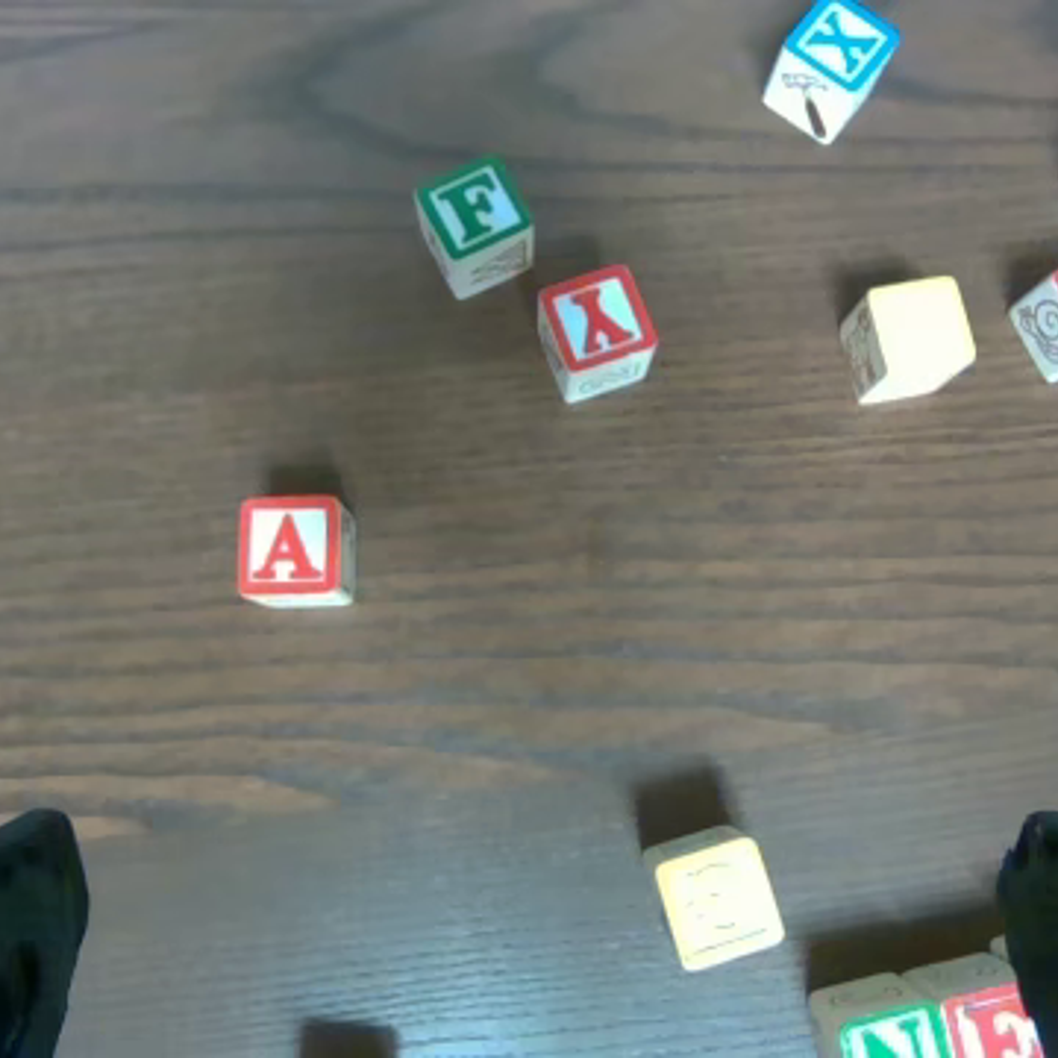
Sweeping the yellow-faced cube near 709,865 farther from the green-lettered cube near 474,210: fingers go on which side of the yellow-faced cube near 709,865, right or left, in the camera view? left
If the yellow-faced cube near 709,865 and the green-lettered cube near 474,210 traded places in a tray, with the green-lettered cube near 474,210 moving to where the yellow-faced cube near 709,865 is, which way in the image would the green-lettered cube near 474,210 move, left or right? right
